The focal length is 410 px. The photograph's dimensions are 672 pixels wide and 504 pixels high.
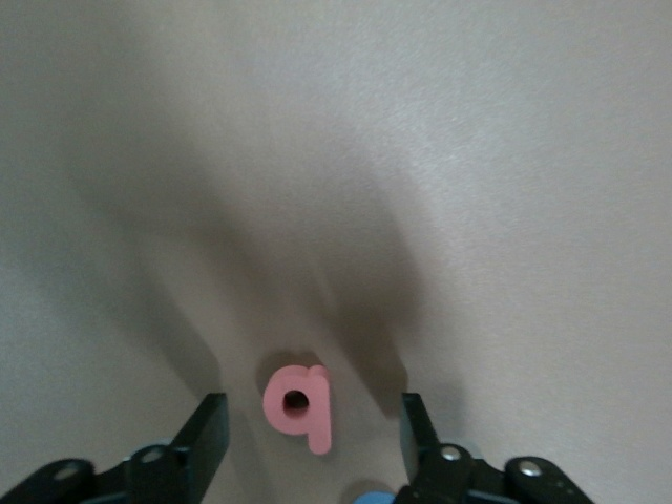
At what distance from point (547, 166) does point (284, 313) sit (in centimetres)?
10.7

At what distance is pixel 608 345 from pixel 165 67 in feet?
0.618

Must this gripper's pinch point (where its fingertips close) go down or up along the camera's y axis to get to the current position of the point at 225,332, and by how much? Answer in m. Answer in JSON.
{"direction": "up", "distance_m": 0.033}

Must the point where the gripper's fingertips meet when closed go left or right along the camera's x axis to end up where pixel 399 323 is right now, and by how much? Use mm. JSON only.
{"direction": "right", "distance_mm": 33}

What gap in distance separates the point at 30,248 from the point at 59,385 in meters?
0.056

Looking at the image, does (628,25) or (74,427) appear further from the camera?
(74,427)

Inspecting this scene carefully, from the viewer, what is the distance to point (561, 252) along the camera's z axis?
144 mm

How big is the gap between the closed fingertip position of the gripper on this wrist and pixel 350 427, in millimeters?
16

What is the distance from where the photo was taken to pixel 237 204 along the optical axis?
0.148 metres

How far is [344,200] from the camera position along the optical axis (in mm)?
145

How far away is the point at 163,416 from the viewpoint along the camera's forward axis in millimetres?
163

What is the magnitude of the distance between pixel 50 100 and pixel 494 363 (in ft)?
0.618

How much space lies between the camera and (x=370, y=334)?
6.02 inches

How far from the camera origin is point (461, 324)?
15.1cm

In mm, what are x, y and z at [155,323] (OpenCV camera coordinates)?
(-71, 26, 157)

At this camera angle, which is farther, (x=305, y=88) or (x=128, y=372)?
(x=128, y=372)

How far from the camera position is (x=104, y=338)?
0.521 ft

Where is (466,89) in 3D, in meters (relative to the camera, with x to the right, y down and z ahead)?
(0.043, -0.056, 0.137)

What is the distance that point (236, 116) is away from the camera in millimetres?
142

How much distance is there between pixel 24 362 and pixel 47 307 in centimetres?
2.7

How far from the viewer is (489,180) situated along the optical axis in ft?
0.464

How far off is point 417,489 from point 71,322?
14.3cm

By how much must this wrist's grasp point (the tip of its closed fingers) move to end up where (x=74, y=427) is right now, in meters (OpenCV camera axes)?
(-0.099, 0.008, 0.002)

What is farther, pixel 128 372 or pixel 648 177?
pixel 128 372

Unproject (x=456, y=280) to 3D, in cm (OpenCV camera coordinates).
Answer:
(4.2, 0.9, 14.8)
